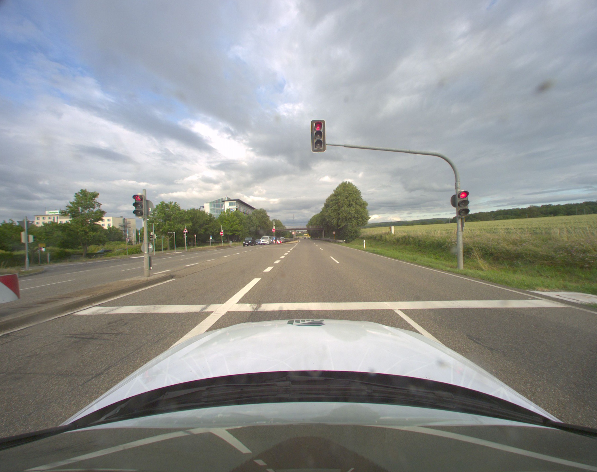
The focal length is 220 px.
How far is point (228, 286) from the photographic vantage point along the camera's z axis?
7072 mm

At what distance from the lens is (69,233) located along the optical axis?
4167 cm

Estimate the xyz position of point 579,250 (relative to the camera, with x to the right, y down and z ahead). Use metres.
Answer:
(10.68, 0.62, 8.61)

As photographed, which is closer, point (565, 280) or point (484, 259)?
point (565, 280)

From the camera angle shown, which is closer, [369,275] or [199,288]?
[199,288]

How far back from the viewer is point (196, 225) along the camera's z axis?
55422 mm

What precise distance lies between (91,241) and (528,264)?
58551mm

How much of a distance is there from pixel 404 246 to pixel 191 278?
20.1 m

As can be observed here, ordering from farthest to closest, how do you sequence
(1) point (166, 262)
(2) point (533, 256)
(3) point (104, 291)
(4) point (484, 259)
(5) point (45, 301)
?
(1) point (166, 262) > (4) point (484, 259) > (2) point (533, 256) > (3) point (104, 291) > (5) point (45, 301)

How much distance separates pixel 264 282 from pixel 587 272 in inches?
437

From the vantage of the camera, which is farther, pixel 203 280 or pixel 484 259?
pixel 484 259

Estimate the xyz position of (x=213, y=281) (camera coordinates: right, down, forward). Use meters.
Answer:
(-3.13, 1.63, 7.87)

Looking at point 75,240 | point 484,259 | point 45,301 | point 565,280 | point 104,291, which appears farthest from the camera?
point 75,240

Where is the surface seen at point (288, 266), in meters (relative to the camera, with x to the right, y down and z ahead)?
(-0.76, 1.61, 11.52)

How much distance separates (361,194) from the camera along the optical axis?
5148cm

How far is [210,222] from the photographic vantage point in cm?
5999

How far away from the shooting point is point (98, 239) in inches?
1663

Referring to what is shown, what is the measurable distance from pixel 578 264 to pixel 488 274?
12.2 feet

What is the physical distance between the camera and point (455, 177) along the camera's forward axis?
10.2 m

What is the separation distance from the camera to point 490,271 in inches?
365

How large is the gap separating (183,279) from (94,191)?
166ft

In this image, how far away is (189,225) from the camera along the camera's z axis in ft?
183

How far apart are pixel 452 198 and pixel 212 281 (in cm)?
1089
